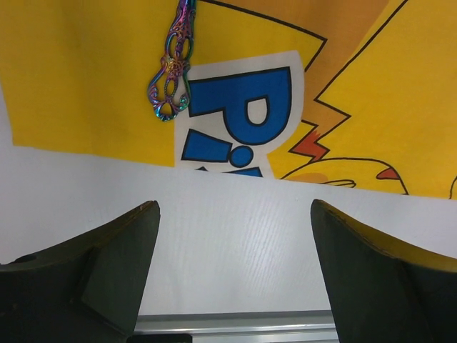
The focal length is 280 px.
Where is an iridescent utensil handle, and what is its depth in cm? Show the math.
Pixel: (175, 63)
Endpoints: (167, 121), (173, 22)
Span in the image = √((173 − 167)² + (121 − 22)²) = 99 px
Physical span ≈ 5.7 cm
Depth = focal length × physical span ÷ span in the image = 280 × 5.7 ÷ 99 = 16.1 cm
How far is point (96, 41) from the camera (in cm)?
14.8
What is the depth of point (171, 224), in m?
0.229
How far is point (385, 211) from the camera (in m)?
0.248
